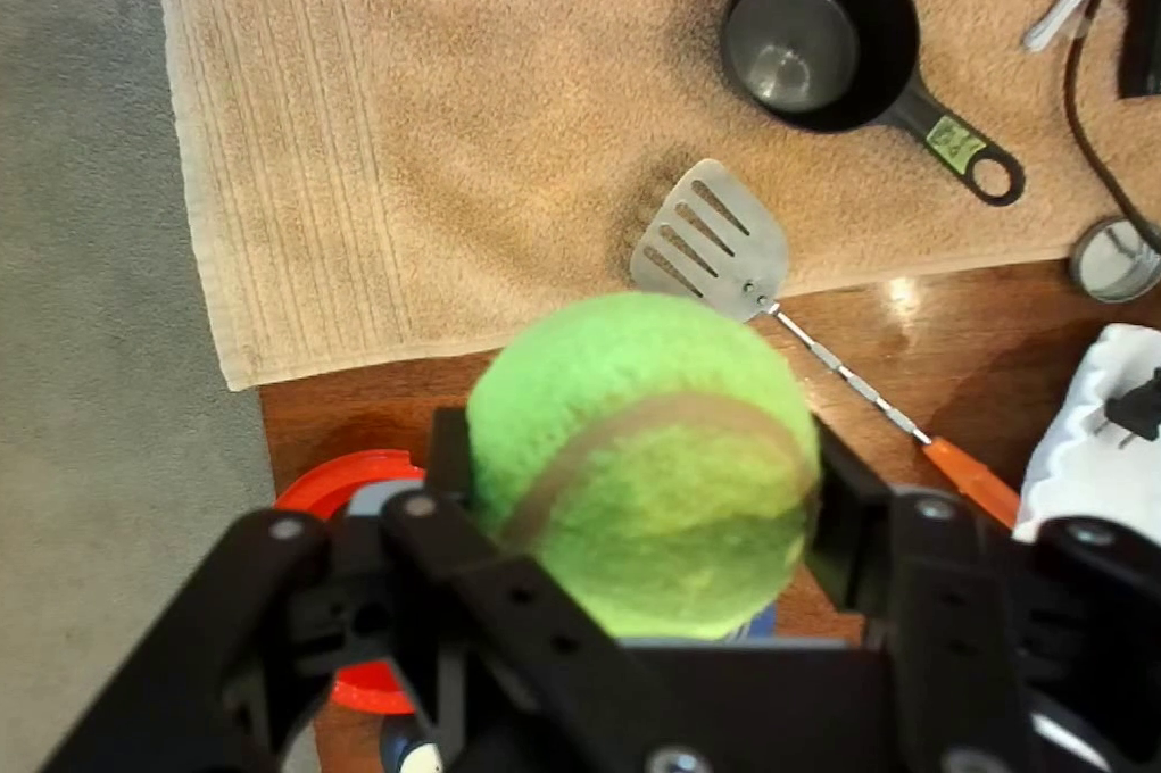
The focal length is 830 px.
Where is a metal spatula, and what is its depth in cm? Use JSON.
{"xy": [716, 239], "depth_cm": 42.1}
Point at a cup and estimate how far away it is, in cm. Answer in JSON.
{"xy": [823, 39], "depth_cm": 41.0}
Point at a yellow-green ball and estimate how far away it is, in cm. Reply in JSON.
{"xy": [643, 467], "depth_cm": 13.5}
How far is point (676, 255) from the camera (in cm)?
41.9
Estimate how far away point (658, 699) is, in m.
0.076
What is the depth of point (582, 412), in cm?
14.0
